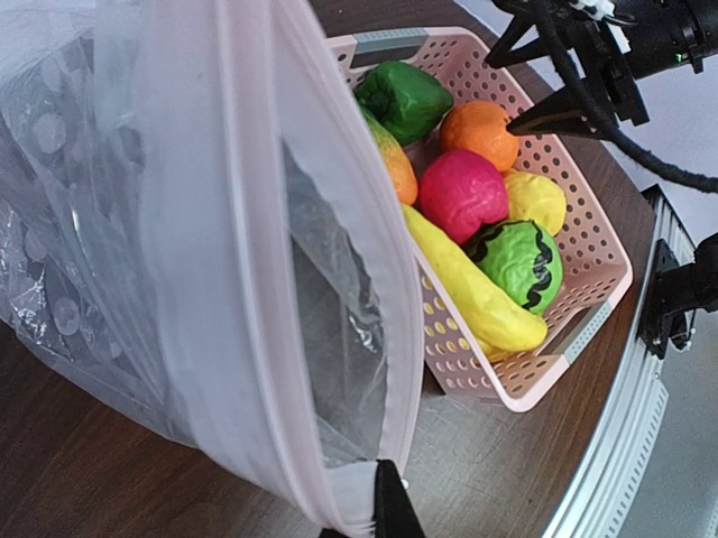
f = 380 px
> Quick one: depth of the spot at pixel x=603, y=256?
311 millimeters
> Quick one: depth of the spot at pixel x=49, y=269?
199 millimeters
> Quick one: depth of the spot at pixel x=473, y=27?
465 millimeters
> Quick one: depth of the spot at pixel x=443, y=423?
282 millimeters
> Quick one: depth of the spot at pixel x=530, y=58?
245 millimeters
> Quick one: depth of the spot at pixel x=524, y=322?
244 millimeters
